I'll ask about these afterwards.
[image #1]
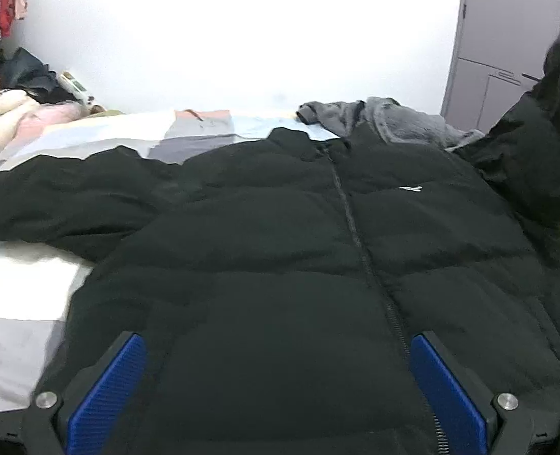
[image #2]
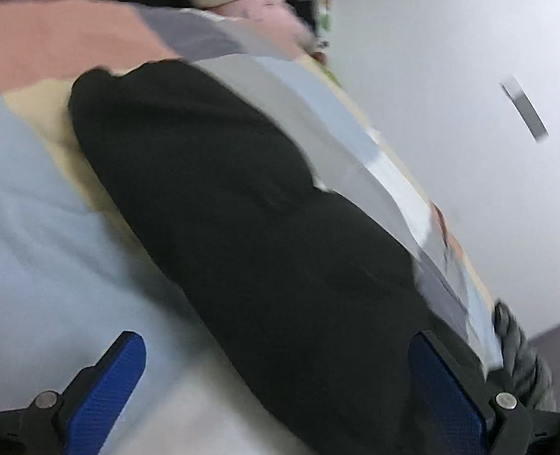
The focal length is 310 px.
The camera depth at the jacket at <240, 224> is 16.7 cm.
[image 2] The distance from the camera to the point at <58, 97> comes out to 18.4 cm.
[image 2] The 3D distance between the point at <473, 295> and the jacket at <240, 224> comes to 67.6 cm.
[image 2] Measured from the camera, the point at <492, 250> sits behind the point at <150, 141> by 131.3 cm.
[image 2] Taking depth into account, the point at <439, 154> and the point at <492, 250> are 63.9 cm apart.
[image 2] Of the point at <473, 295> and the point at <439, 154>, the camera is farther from the point at <439, 154>.
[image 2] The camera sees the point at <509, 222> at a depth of 137.3 cm.
